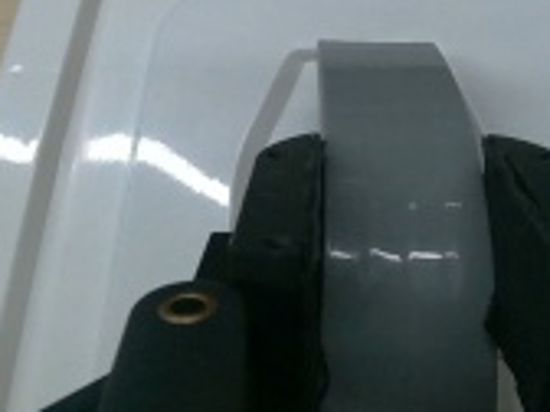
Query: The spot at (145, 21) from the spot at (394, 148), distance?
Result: 148 mm
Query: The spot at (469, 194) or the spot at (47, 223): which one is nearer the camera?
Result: the spot at (469, 194)
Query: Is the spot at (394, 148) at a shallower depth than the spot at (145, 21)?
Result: yes
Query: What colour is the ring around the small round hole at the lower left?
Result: Brass or gold
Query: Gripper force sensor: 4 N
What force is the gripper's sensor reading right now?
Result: The gripper's force sensor reads 4 N.
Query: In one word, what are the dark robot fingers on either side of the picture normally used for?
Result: Gripping
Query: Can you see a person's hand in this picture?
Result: No, there is no person's hand in view.
